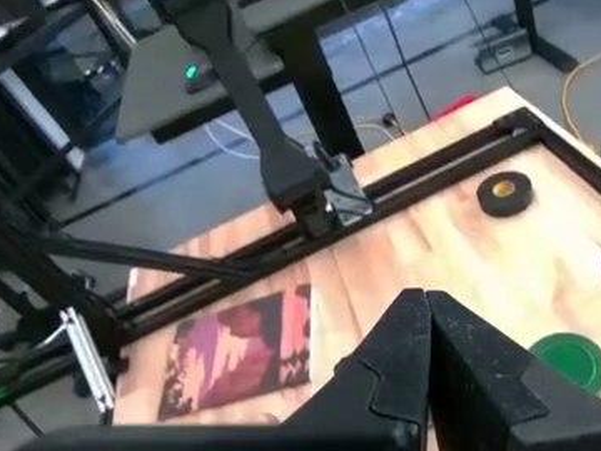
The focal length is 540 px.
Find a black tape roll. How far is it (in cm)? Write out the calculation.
Pixel: (505, 192)
Edges: (478, 194), (533, 194)
Span in pixels = 533 - 478 = 55 px
Physical span ≈ 7.6 cm
Depth = focal length · physical span / span in pixels = 540 · 7.6 / 55 = 74.6 cm
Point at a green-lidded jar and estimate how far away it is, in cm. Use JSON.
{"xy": [568, 351], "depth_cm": 29.6}
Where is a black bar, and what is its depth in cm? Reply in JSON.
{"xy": [296, 47], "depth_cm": 103.9}
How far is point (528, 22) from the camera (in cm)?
263.2
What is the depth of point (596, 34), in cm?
254.6
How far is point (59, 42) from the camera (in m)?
3.059
